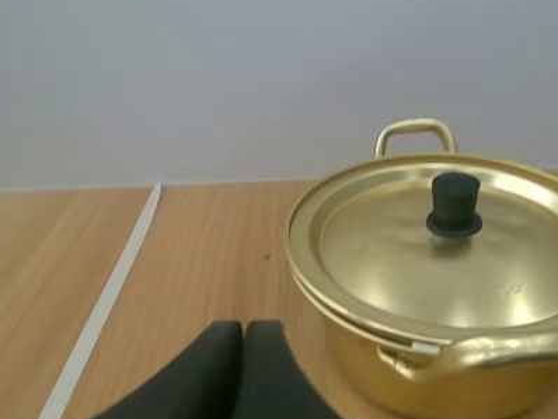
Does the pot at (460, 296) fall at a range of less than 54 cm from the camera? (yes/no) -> yes
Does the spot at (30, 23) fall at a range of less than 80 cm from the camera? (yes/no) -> yes
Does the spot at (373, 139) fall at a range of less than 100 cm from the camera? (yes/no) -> yes
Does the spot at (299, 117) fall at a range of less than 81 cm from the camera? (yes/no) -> yes
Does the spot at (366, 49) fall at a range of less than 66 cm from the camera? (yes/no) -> yes
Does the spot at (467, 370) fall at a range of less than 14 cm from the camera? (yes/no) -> no
